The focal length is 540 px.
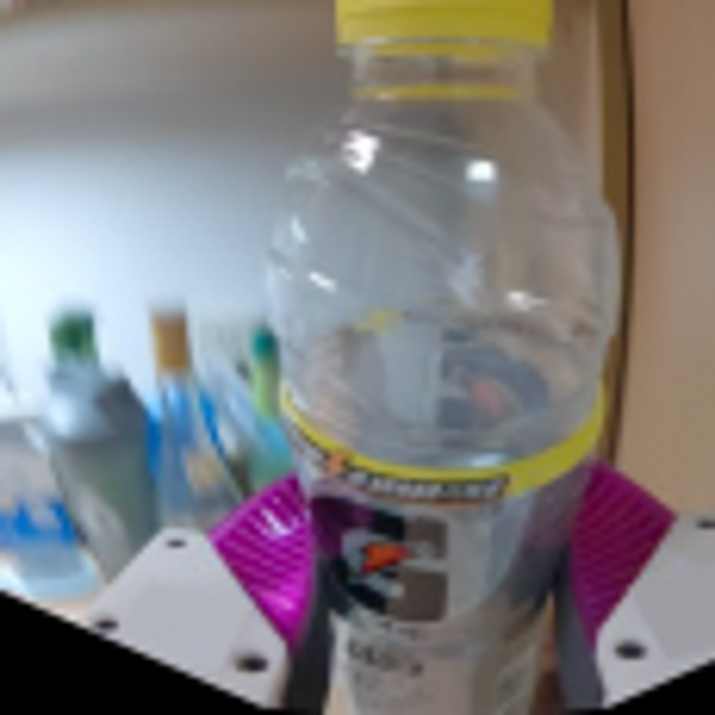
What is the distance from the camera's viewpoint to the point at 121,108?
1.864 ft

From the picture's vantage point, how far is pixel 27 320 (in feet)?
2.091

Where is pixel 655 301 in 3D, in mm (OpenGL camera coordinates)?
(155, 24, -254)

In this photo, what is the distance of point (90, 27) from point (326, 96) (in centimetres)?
38.0

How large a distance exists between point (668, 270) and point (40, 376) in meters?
0.742

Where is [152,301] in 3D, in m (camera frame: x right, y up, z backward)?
(-0.258, 0.059, -0.647)

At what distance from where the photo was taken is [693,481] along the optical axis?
0.233m

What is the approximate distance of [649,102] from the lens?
22.8 cm

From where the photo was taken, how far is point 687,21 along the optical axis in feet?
0.600

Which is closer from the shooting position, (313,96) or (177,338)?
(177,338)

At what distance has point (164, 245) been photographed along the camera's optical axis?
627 millimetres

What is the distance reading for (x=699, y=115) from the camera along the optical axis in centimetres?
19.4

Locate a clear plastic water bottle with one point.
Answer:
(444,289)

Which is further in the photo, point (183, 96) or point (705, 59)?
point (183, 96)

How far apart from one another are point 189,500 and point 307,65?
0.370m

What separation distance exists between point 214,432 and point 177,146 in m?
0.364

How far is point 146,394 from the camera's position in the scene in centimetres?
68.3

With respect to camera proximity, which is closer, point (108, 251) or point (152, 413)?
point (152, 413)
